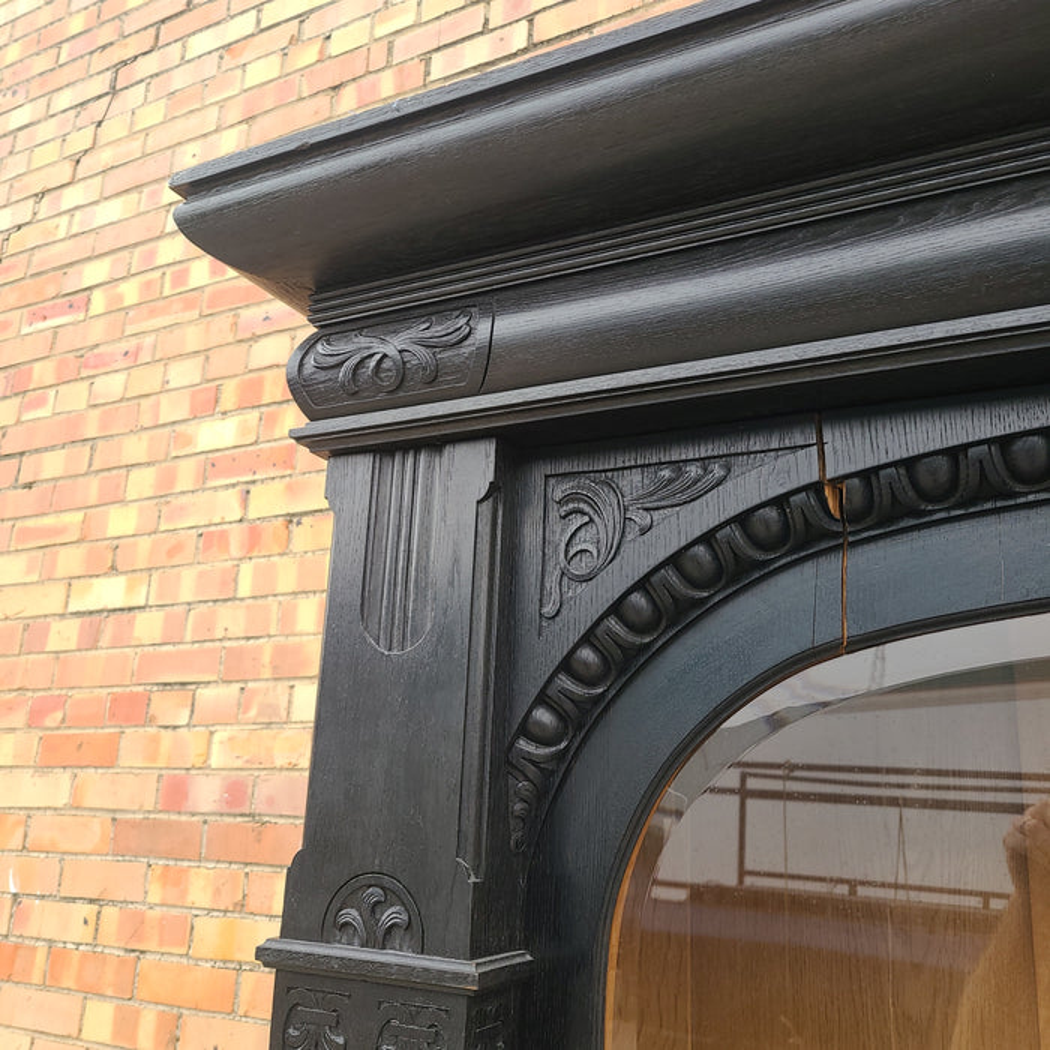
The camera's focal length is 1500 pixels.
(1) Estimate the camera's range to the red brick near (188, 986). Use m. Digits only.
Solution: 3.05
